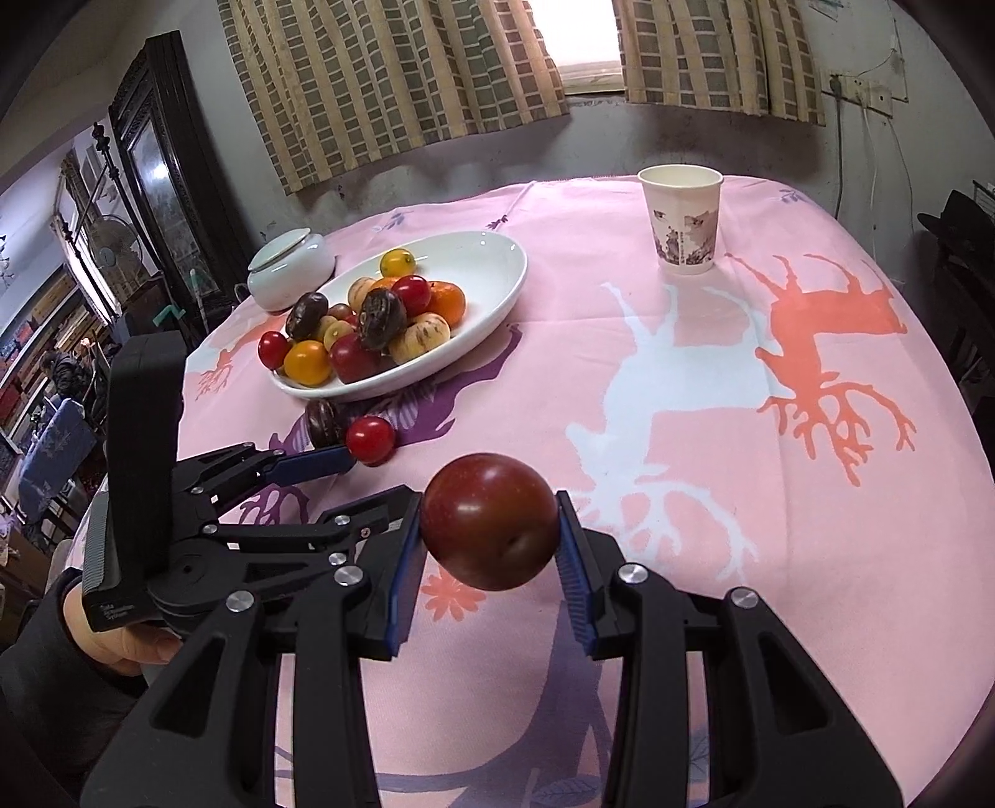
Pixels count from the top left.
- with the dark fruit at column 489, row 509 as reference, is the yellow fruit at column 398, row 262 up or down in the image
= up
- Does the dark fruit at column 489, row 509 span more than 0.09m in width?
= Nope
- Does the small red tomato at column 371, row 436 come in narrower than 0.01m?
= Nope
